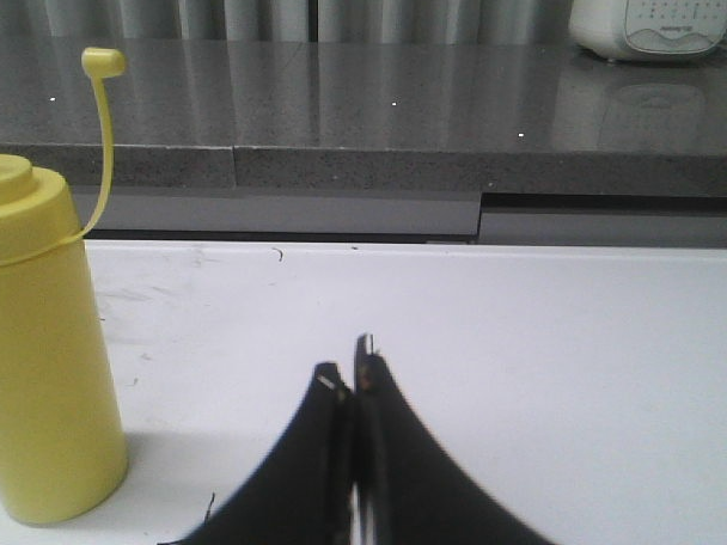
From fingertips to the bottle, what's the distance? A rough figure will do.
~18 cm
